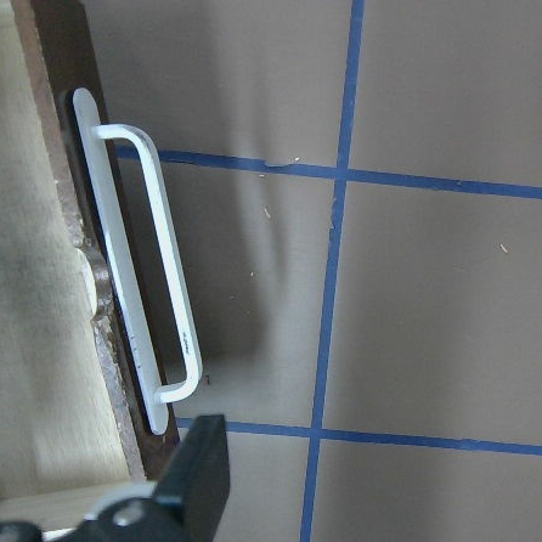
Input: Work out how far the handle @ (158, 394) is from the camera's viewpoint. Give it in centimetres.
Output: approx. 35.1 cm
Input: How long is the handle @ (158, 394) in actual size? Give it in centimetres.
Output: approx. 17.1 cm
